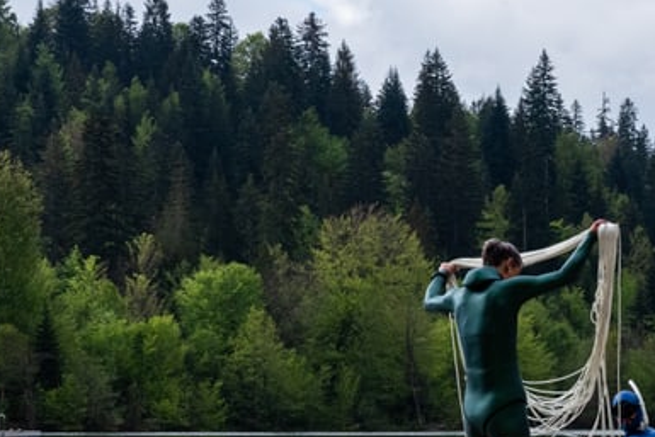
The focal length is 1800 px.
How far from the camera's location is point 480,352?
15232mm

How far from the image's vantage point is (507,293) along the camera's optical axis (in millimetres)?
15299

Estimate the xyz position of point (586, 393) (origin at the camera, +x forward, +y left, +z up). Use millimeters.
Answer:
(18795, -2684, -1822)

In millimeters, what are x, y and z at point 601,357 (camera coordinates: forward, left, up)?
(17863, -2701, -1379)

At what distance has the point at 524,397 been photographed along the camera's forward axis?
15.6m

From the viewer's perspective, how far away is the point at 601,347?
17864 mm

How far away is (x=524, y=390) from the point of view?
16240mm

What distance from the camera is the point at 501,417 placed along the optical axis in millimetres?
15237

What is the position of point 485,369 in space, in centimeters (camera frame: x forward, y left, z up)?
(1522, -133, -128)

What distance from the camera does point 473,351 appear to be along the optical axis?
15316 millimetres

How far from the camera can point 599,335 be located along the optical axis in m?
18.0

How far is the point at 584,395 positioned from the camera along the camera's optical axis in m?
18.8
